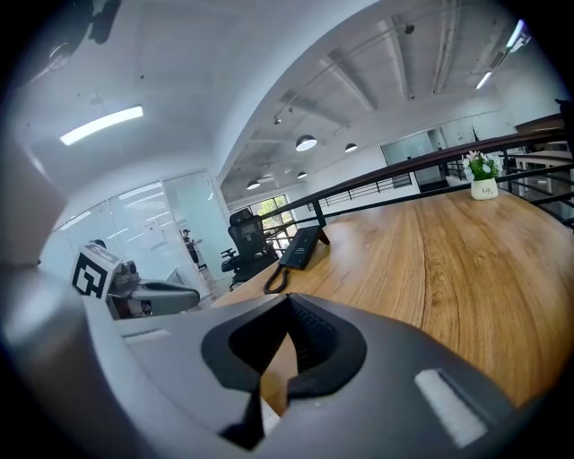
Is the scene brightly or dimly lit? Brightly lit
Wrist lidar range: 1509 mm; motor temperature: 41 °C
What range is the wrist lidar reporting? The wrist lidar is reporting 1509 mm.
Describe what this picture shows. A wide-angle view from a gripper shows a wooden desk with a black phone and a potted plant in a bright white office, with an office chair and glass partitions behind.
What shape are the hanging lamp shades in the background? Domed
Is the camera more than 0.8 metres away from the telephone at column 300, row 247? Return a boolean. false
